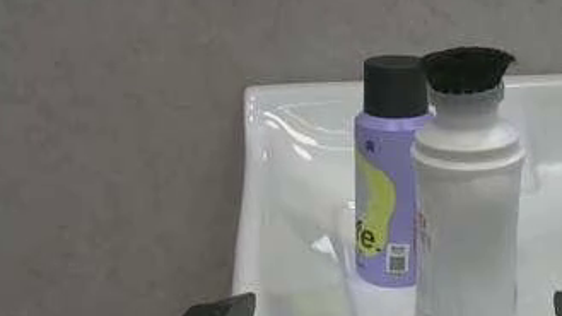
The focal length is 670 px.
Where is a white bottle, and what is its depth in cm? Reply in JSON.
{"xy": [470, 229], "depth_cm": 22.9}
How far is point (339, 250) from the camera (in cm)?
39.9
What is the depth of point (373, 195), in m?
0.347
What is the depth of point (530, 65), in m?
0.532
